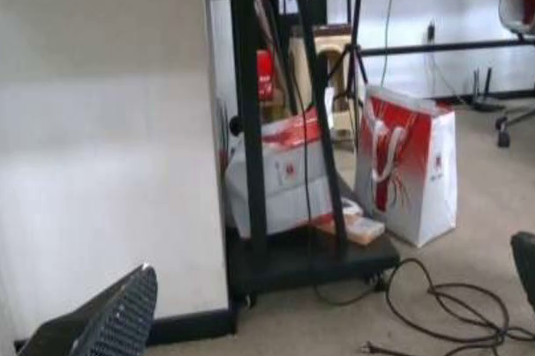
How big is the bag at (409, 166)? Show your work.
True span ≈ 30.2 cm
Endpoints: (357, 166), (455, 166)
Span in pixels = 455 - 357 = 98 px
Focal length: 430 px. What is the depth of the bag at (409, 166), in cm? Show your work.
Depth = focal length × true span / span in pixels = 430 × 30.2 / 98 = 132.5 cm
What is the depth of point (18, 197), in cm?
79.1
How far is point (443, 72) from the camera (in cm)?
296.2
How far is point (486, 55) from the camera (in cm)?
296.0
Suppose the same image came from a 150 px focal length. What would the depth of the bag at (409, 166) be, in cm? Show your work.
Depth = focal length × true span / span in pixels = 150 × 30.2 / 98 = 46.2 cm
